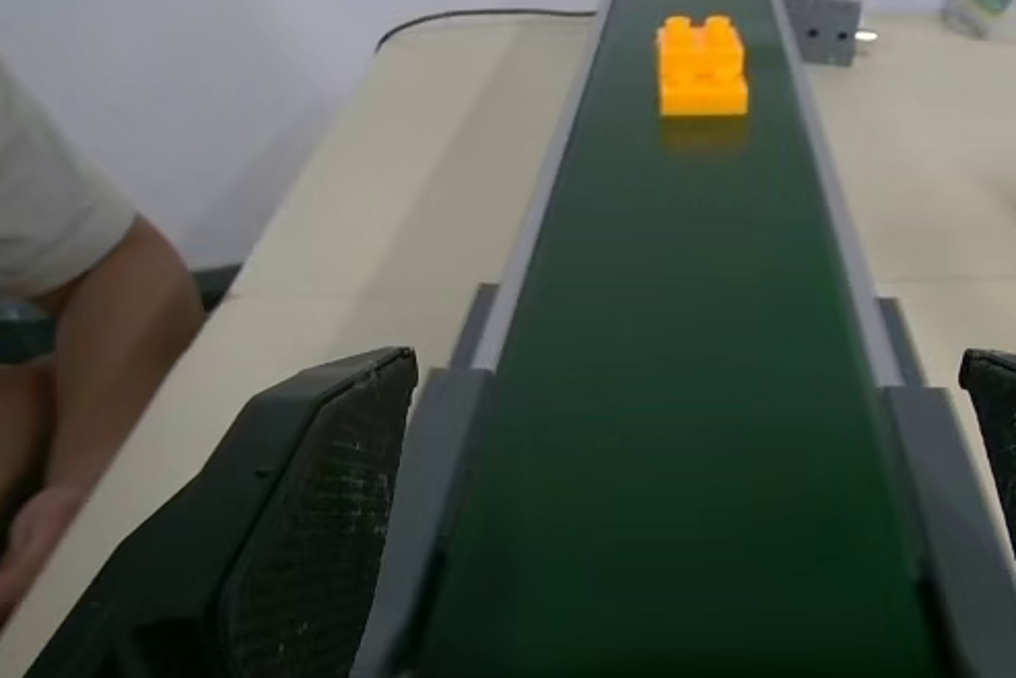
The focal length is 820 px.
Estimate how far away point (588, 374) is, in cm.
16.4
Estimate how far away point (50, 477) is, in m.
0.442
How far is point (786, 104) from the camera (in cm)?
27.9
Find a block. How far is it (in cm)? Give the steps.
Pixel: (703, 64)
Endpoints: (656, 65), (744, 65)
Size in the image = 744 − 656 = 88 px
True size ≈ 3.1 cm
Distance = focal length × true size ÷ size in the image = 820 × 3.1 ÷ 88 = 28.9 cm
